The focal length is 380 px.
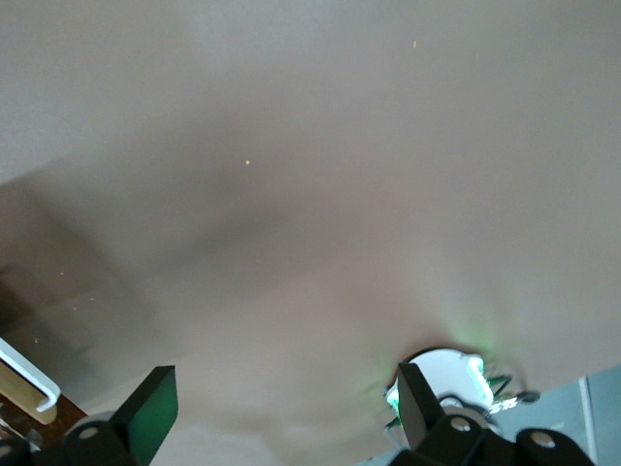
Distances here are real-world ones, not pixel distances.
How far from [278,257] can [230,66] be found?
26.4 centimetres

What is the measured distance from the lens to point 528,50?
455 mm

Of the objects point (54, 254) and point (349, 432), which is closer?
point (54, 254)

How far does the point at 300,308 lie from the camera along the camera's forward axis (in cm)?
60.6

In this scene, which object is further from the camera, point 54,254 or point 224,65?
point 54,254

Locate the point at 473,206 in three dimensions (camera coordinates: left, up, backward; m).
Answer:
(-0.237, 0.041, -0.550)

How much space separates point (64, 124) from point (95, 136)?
0.035 metres

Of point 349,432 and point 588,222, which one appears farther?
point 349,432

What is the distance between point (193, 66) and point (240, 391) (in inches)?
21.42

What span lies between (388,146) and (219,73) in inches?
8.94

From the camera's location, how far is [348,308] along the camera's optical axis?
617 millimetres

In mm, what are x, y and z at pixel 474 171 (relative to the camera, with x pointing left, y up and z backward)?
(-227, 88, -524)

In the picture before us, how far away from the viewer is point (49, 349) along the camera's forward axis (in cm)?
59.2

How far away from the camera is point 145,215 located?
502 mm

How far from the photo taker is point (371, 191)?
52.2 cm

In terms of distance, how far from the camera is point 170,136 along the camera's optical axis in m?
0.458

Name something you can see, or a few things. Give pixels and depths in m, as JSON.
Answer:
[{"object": "white handle", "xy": [24, 374], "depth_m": 0.418}]

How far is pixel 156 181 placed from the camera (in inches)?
18.99
